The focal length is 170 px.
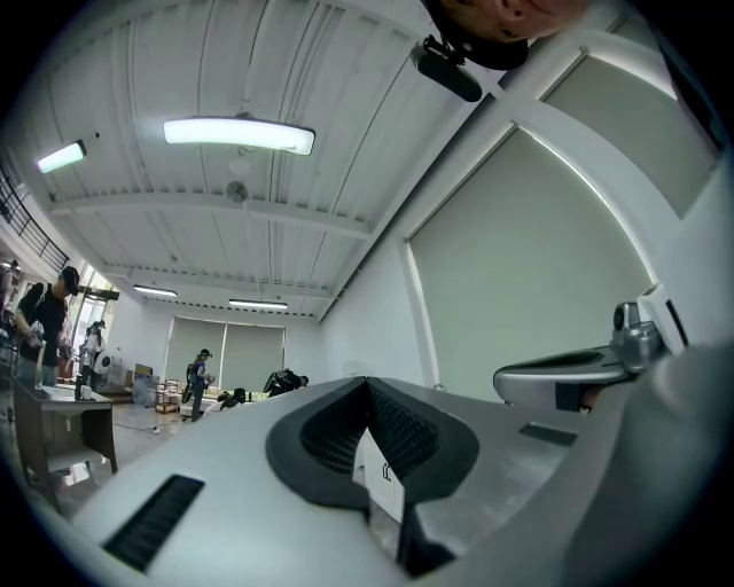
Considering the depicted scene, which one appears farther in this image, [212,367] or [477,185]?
[212,367]

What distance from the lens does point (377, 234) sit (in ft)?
6.920

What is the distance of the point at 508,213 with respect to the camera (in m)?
0.951

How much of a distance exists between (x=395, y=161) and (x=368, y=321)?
1936 mm

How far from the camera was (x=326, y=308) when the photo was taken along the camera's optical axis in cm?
428.6

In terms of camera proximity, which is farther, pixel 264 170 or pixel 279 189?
pixel 279 189

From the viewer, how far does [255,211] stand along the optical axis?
5.058ft

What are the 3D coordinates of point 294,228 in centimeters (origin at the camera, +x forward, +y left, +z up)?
(211.1, 95.3, 86.1)

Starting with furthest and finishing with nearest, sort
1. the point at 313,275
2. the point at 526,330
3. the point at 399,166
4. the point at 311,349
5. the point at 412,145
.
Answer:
the point at 311,349 → the point at 313,275 → the point at 399,166 → the point at 412,145 → the point at 526,330

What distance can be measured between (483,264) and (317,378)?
486.6cm

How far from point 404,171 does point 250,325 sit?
521.2cm

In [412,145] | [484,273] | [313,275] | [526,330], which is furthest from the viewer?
[313,275]

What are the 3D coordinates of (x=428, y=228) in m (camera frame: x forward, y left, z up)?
(1.721, -0.658, 0.694)

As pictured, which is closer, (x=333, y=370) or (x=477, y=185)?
(x=477, y=185)

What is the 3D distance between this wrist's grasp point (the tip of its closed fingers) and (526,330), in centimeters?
119.1

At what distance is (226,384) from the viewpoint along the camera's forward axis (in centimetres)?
358.4

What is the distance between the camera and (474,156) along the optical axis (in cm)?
109.1

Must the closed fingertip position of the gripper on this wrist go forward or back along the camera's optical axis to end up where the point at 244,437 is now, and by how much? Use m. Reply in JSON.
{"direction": "back", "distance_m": 0.066}

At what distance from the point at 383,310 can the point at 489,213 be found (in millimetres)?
1446

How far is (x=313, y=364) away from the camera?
469.4 centimetres

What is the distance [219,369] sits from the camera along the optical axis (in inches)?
141.30

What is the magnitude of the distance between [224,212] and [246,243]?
2.507ft

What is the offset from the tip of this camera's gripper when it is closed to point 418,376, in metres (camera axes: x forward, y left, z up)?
(1.270, -0.437, -0.664)

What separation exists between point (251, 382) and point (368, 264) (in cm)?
450.9

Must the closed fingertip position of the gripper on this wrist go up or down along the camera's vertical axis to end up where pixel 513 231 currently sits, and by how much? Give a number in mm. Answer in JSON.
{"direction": "up", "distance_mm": 478}

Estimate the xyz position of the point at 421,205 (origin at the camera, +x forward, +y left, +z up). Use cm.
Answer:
(160.6, -55.9, 89.7)

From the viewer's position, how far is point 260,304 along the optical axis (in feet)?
10.563
